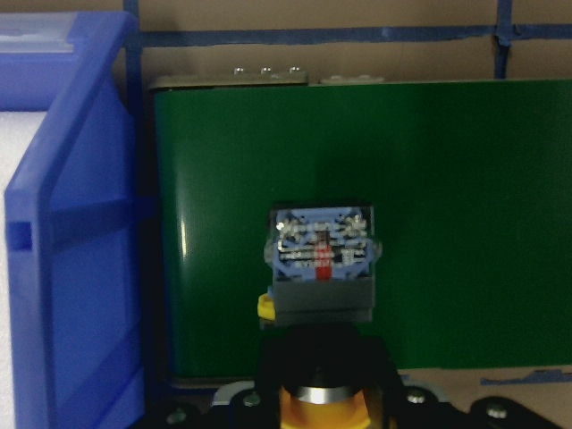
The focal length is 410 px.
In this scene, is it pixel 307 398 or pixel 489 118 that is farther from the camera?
pixel 489 118

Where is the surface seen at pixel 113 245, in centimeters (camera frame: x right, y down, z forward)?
(-9.2, 1.5, 21.8)

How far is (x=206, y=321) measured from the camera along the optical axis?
0.700 ft

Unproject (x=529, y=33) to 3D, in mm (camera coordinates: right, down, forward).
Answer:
(159, -120, 271)

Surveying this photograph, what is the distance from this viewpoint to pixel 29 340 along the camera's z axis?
0.478 ft

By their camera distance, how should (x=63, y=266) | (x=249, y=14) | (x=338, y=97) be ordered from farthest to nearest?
(x=249, y=14) → (x=338, y=97) → (x=63, y=266)

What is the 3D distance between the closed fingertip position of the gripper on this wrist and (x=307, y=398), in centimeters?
3.3

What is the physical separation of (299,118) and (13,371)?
0.515 ft

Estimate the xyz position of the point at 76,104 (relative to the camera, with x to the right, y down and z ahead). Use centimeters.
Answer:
(-8.7, -4.6, 17.0)

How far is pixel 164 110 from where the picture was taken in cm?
20.4

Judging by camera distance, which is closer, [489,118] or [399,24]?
[489,118]

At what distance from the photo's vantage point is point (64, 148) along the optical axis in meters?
0.157

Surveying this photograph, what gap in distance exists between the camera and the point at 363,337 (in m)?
0.154

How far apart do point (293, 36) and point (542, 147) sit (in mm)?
161

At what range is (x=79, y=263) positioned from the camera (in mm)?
178

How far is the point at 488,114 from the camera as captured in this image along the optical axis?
0.676 ft

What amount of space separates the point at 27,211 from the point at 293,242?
91 millimetres

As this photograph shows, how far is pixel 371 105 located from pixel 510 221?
93 mm

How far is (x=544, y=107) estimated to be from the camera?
0.678ft

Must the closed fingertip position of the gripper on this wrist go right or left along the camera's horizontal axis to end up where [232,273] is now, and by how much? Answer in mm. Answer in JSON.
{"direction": "left", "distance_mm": 41}

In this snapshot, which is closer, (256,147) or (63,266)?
(63,266)

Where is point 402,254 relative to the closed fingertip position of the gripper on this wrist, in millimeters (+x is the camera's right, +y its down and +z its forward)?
(46, -38, 52)

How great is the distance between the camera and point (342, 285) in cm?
12.9

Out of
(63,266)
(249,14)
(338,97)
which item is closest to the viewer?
(63,266)

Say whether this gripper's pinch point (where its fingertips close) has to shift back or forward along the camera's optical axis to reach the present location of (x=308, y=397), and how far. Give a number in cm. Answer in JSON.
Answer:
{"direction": "back", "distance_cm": 3.2}

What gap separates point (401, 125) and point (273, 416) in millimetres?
151
